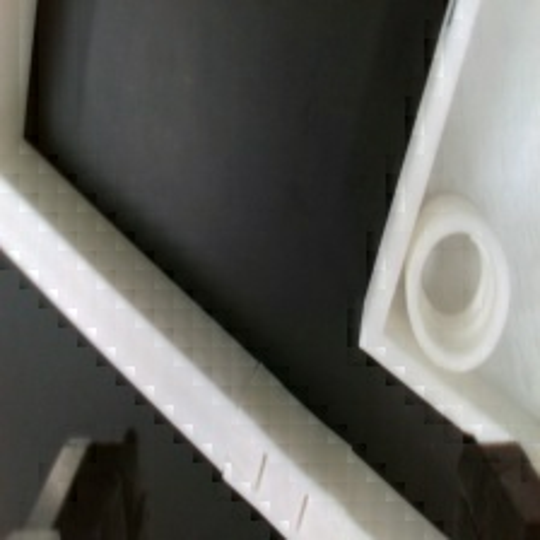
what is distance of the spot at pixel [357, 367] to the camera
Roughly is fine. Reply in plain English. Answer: Estimated at 0.18 meters.
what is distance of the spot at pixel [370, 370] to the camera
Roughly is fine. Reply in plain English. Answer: Estimated at 0.18 meters.
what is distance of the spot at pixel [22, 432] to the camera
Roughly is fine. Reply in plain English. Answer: Estimated at 0.25 meters.
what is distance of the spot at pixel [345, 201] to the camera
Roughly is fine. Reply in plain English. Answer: Estimated at 0.17 meters.
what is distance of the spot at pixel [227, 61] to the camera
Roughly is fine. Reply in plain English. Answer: Estimated at 0.18 meters.
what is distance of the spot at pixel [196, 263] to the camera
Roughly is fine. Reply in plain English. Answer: Estimated at 0.20 meters.
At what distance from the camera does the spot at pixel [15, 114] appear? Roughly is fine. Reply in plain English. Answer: Depth: 0.20 meters.
